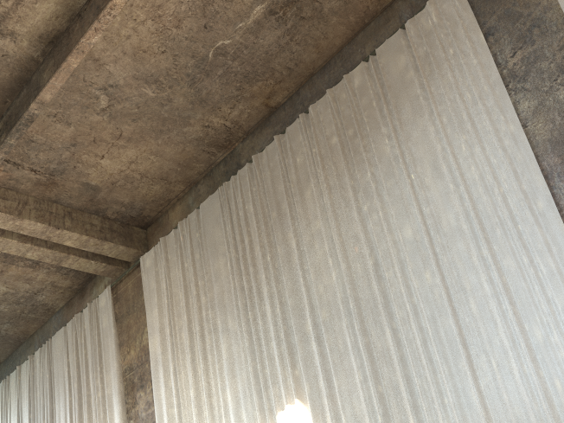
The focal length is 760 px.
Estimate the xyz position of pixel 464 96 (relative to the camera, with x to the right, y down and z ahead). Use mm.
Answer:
(2287, -1430, 9605)

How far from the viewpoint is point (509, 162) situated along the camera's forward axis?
28.8ft

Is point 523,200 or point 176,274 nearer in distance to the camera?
point 523,200

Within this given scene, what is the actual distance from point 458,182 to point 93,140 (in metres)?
6.25

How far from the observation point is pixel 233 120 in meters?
12.8

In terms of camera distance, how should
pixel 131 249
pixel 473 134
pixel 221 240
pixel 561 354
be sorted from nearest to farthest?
pixel 561 354 → pixel 473 134 → pixel 221 240 → pixel 131 249

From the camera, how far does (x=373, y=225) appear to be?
10.1 metres

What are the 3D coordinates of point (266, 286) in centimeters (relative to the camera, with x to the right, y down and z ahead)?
(-23, 114, 1142)

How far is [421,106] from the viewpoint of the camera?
33.1ft

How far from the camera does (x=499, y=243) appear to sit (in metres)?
8.58

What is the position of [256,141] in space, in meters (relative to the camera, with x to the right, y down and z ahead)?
(-0.43, -1.17, 12.96)

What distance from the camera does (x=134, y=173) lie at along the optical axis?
13.5 metres

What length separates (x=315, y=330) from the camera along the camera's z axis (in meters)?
10.4

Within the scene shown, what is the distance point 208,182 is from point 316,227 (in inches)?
132

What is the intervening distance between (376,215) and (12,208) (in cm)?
657

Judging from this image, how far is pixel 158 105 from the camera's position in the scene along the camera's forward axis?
40.1 feet

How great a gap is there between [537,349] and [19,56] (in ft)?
26.1

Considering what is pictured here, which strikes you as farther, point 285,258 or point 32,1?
point 285,258

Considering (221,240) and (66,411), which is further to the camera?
(66,411)

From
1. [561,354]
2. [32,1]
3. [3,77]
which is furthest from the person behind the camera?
[3,77]

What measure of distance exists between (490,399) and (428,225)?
2.35 m

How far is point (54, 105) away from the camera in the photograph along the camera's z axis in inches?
465

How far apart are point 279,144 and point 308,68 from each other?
4.16ft
